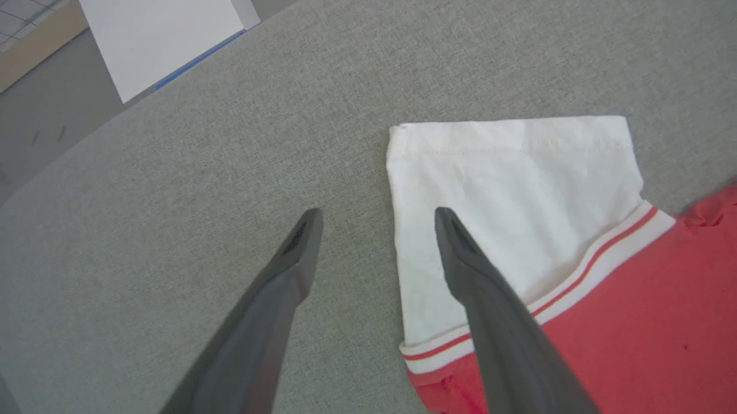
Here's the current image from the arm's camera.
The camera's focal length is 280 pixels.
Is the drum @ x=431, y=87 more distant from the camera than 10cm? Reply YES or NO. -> not in view
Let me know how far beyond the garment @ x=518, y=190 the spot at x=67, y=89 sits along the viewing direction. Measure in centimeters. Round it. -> 42
